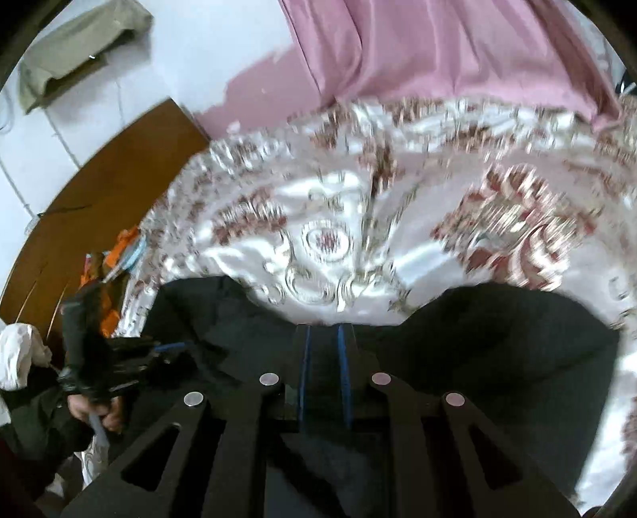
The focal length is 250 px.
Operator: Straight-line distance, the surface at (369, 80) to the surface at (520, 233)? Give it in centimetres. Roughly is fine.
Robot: 79
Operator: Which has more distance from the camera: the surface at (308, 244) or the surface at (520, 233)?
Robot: surface at (308, 244)
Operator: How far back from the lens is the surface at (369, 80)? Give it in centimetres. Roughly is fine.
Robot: 68
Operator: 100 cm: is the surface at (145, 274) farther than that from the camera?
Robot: no
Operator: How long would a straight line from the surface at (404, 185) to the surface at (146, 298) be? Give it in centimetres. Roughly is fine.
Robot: 50
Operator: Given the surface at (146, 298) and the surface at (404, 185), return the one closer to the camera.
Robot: surface at (404, 185)
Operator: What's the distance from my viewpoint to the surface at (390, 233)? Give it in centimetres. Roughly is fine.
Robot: 30
